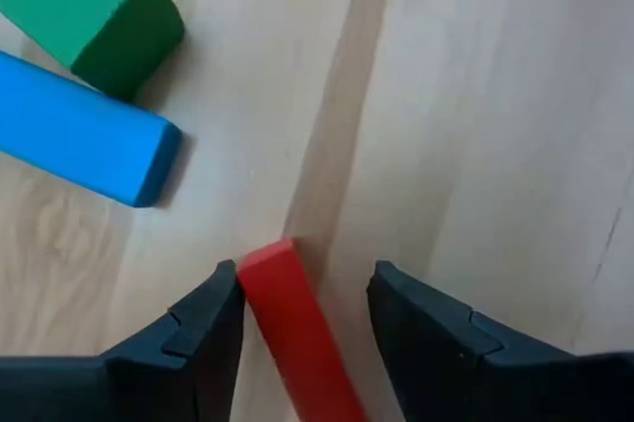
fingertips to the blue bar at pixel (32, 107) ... 85mm.
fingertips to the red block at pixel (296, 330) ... 19mm.
